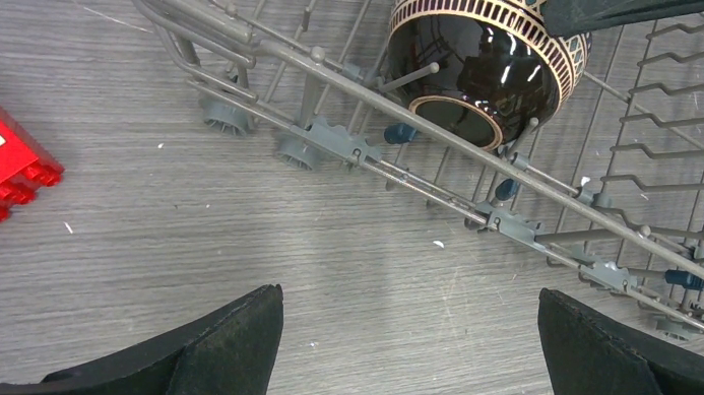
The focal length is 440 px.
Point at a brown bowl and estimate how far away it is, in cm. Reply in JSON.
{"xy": [504, 81], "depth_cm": 20.6}
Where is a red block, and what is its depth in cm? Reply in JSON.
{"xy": [22, 168], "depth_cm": 22.1}
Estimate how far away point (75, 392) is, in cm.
6.2
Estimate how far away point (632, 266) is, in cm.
38.2
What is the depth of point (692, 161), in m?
0.41
